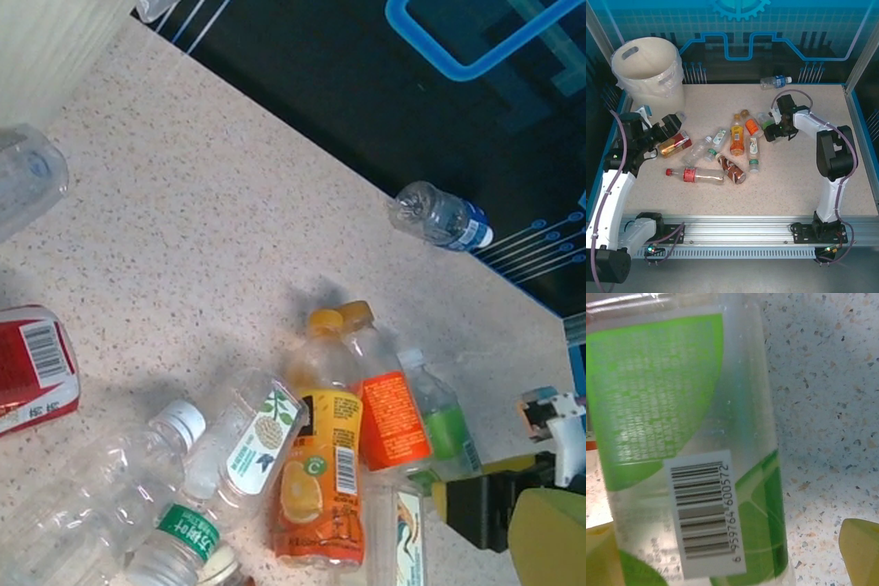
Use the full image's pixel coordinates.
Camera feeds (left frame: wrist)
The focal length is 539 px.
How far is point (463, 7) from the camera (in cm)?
47.9
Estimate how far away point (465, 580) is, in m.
0.52
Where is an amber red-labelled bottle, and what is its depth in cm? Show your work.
Location: (393, 416)
Edges: (346, 303), (403, 473)
Apparent size = sqrt((403 - 346)**2 + (473 - 303)**2) = 179 px
True size ~ 15.5 cm
Depth = focal length * true size / apparent size = 539 * 15.5 / 179 = 46.7 cm
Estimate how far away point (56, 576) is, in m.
0.31
